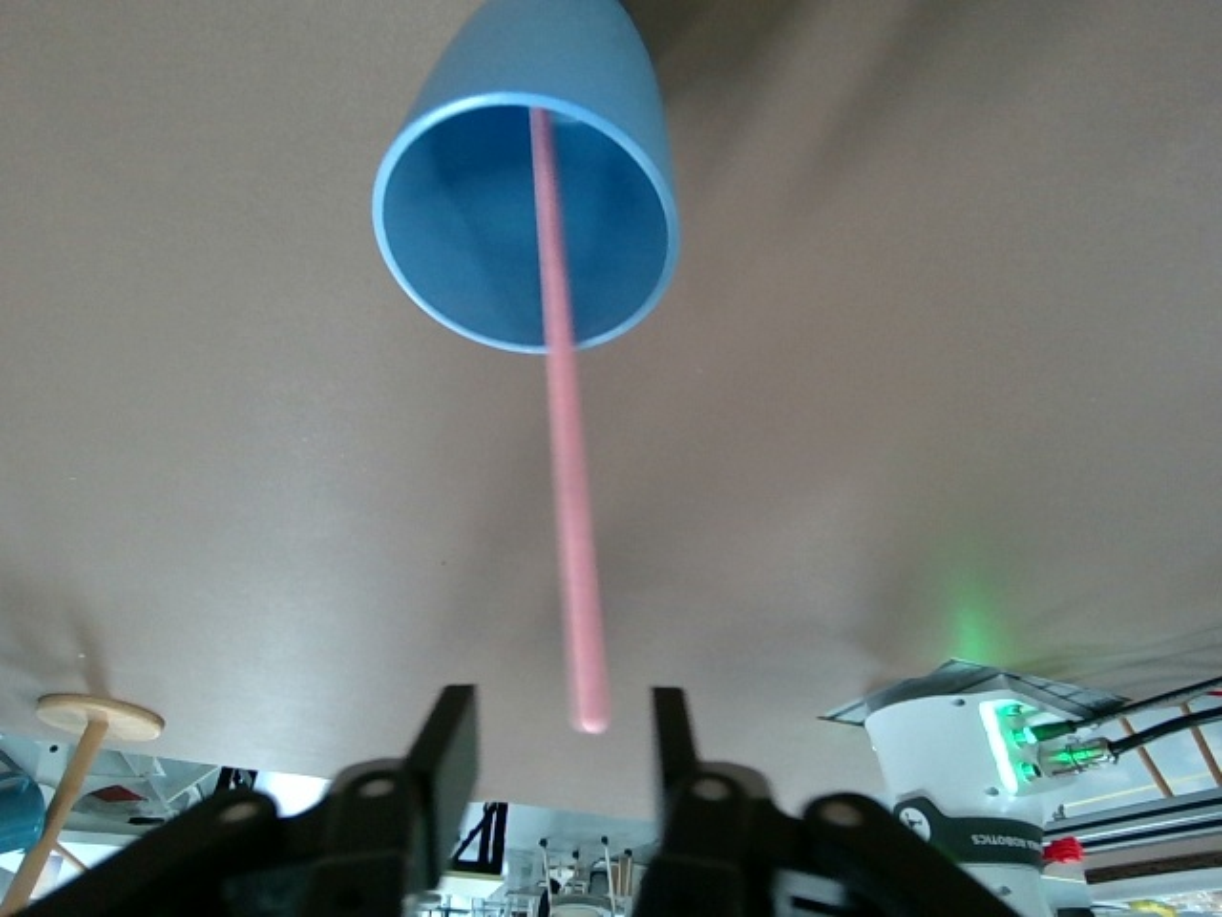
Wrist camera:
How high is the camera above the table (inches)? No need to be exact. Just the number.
10

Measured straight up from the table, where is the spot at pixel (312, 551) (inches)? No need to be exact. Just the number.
0

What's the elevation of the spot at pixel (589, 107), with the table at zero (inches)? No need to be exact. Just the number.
4

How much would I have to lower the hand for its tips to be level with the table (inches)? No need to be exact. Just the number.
8

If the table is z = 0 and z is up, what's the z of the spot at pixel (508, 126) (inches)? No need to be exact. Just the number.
1

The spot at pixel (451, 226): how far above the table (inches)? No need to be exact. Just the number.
3

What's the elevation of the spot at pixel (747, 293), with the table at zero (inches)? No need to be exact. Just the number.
0

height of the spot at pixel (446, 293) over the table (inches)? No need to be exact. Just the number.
4

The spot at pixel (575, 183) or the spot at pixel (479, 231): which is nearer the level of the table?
spot at pixel (575, 183)

